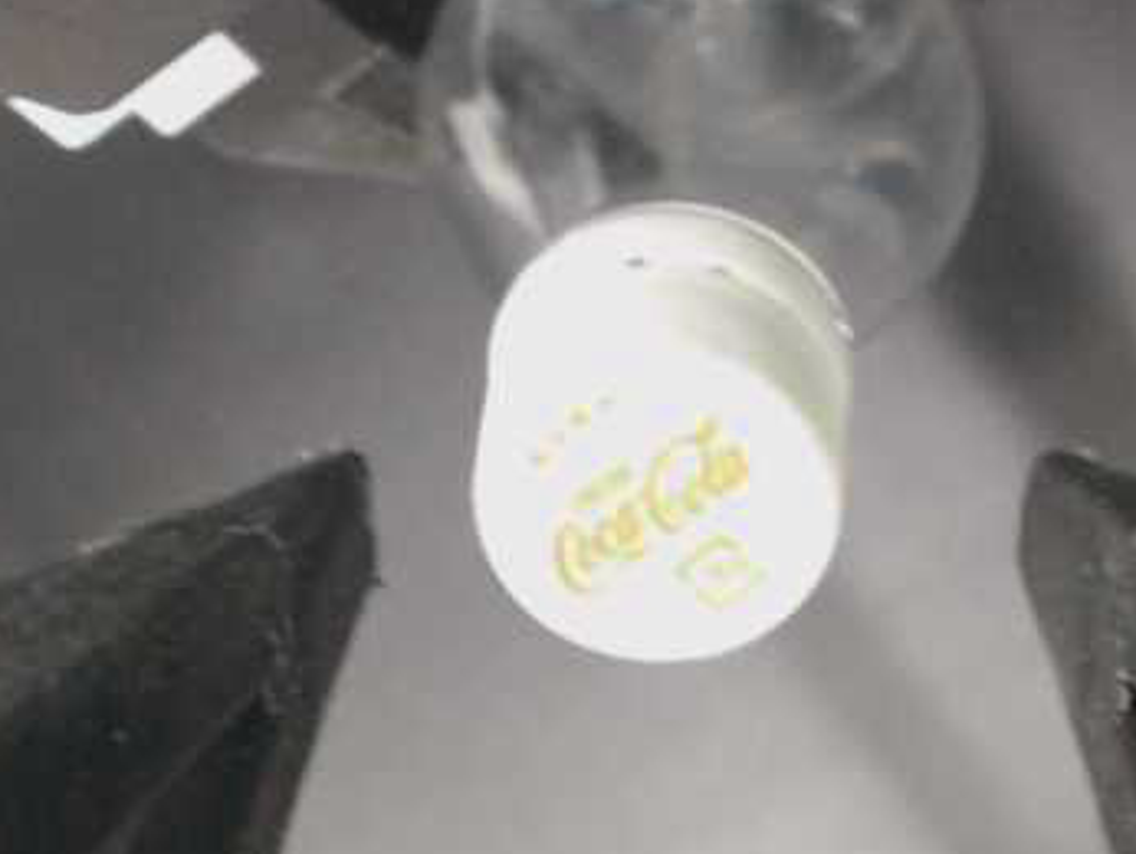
- the bottle cap width, estimated (millimetres): 30
